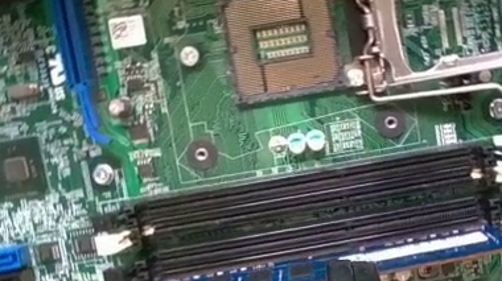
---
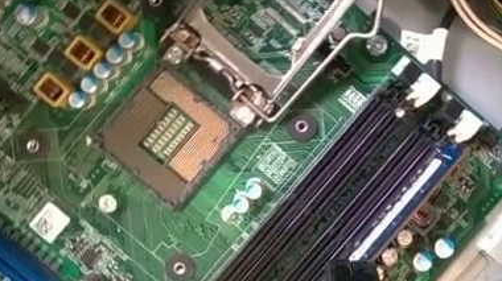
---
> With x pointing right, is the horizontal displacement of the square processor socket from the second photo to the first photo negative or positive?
Positive.
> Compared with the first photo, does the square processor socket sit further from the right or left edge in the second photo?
Right.
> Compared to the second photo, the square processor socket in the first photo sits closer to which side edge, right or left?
Right.
